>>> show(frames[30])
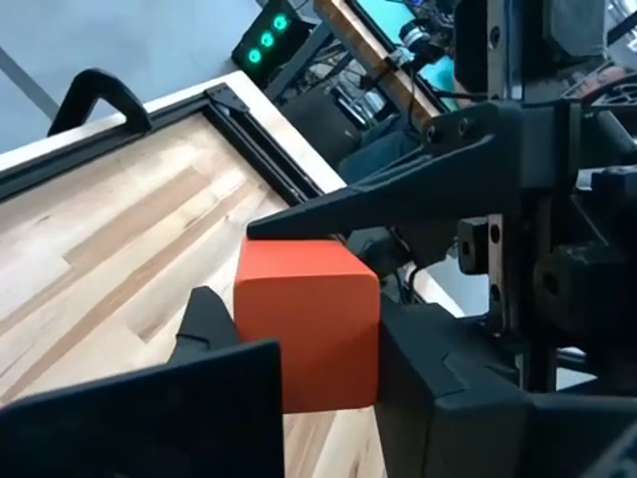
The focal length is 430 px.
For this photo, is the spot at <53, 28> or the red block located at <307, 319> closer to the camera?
Closer: the red block located at <307, 319>
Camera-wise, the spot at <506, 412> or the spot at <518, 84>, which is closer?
The spot at <506, 412> is nearer the lens.
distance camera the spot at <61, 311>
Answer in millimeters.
Roughly 374 mm.
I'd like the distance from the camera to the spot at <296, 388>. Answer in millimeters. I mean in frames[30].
Approximately 88 mm.
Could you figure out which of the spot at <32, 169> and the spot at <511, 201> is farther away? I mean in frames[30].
That's the spot at <32, 169>.
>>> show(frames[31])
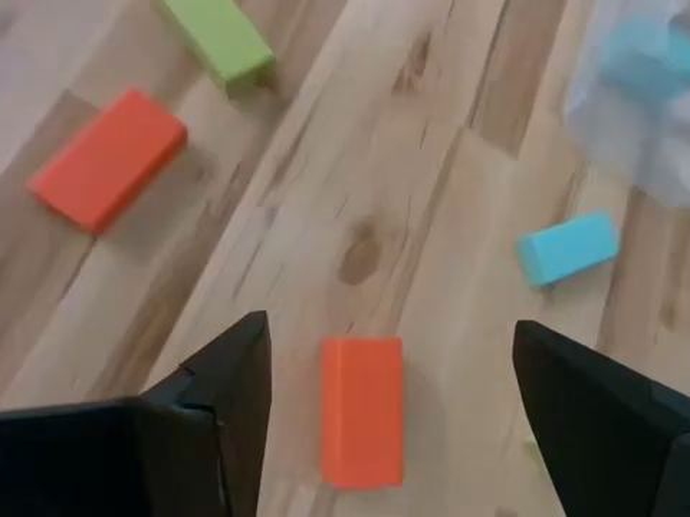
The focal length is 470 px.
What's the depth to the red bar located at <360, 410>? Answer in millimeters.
195 mm, roughly.
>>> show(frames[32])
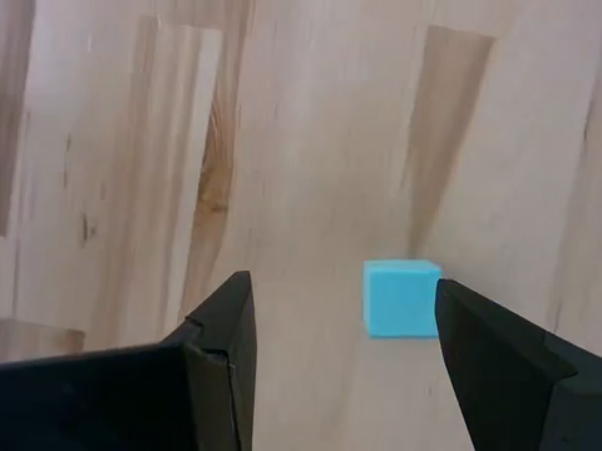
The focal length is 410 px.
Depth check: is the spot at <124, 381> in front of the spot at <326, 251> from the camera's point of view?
Yes
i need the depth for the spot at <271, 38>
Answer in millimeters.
The camera is 188 mm from the spot at <271, 38>.
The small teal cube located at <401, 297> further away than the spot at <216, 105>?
No
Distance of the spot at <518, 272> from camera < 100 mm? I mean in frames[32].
No
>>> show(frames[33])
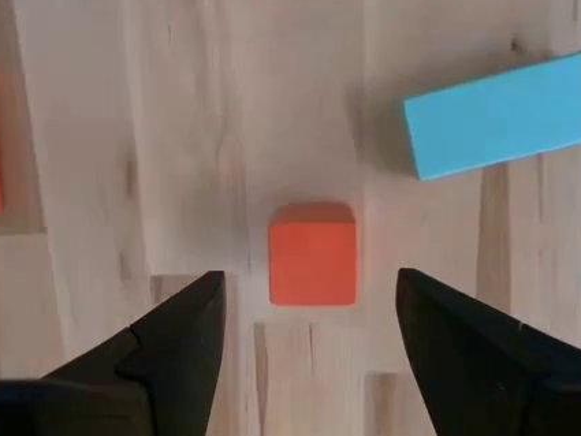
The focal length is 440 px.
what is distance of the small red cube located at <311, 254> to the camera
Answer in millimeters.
It's 151 mm away.
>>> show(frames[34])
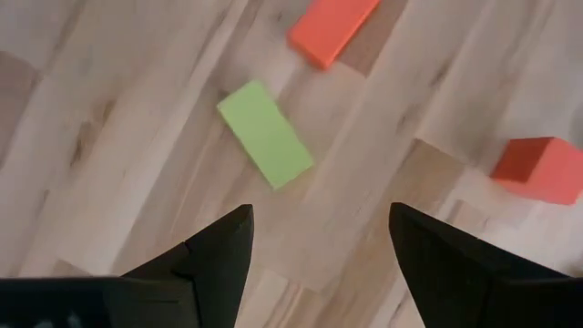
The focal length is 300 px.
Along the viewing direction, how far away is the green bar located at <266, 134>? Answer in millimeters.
About 174 mm.
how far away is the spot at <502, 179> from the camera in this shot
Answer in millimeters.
180 mm.
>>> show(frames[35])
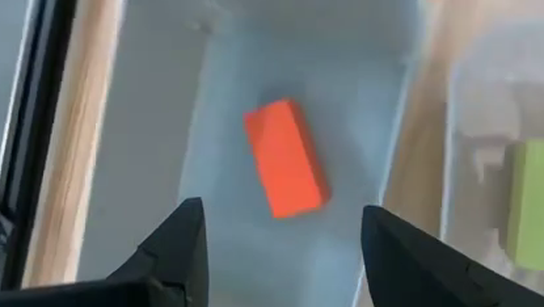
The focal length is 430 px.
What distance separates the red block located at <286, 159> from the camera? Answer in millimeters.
Looks like 231 mm.
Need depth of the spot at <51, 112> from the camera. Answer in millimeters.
312 mm from the camera.
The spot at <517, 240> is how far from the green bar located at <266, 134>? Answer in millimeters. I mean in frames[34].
My estimate is 178 mm.
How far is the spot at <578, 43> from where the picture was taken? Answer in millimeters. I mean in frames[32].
The camera is 178 mm from the spot at <578, 43>.
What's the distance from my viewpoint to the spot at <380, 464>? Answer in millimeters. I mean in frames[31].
About 193 mm.
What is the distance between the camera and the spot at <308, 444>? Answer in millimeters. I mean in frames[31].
It's roughly 211 mm from the lens.
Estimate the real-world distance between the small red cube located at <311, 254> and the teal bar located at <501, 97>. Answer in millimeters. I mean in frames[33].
Around 84 mm.
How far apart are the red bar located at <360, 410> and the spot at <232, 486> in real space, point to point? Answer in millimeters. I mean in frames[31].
Straight line: 128 mm.
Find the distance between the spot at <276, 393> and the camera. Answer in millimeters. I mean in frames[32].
184 mm.
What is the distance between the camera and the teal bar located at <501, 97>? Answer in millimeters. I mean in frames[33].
Looks like 151 mm.
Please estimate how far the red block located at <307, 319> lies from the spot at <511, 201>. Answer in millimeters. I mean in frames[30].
Just about 85 mm.
